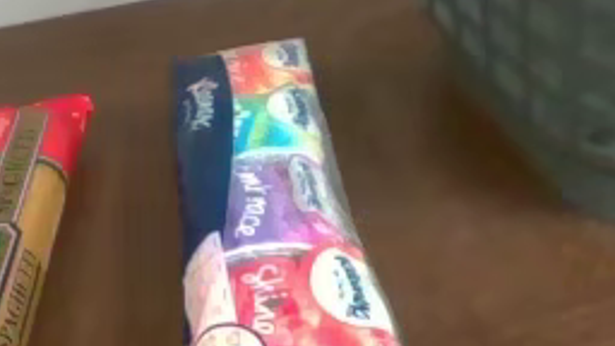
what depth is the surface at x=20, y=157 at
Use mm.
379
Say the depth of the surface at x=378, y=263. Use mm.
352
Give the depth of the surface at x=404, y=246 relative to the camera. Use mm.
359
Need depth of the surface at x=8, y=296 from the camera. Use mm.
310
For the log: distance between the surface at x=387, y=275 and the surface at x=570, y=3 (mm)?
136
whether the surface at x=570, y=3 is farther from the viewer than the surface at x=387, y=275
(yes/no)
no
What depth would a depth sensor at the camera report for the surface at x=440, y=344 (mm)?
313
